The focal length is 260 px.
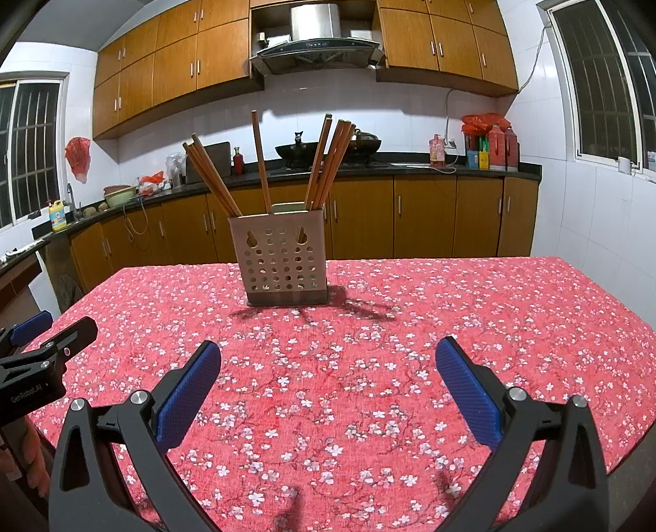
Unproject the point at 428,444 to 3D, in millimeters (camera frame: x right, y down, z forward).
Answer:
(85, 150, 167)

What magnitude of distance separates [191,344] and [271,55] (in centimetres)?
173.7

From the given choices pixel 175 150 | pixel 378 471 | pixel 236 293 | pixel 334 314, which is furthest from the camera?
pixel 175 150

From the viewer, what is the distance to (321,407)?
21.8 centimetres

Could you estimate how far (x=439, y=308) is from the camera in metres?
0.357

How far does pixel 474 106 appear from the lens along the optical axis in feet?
5.460

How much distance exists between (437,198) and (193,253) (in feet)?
5.312

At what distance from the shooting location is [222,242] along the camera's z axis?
1561mm

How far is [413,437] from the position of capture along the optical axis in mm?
176

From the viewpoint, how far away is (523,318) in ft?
0.979

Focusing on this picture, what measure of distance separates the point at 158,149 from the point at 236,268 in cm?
215.4

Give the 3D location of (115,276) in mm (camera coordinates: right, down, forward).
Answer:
(-580, 29, 531)

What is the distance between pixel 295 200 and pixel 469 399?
4.838 feet

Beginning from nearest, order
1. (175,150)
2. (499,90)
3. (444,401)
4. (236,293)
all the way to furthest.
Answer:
1. (444,401)
2. (236,293)
3. (499,90)
4. (175,150)

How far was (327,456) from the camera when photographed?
0.169m

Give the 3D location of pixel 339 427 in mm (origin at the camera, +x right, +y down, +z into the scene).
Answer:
(10, 142, 195)

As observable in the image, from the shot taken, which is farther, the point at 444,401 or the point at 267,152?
the point at 267,152

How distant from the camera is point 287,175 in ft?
4.617

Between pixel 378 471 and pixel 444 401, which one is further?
pixel 444 401

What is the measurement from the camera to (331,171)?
296 mm

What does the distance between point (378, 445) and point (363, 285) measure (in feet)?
0.940

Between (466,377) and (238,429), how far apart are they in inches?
8.08

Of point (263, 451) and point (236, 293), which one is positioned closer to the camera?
point (263, 451)
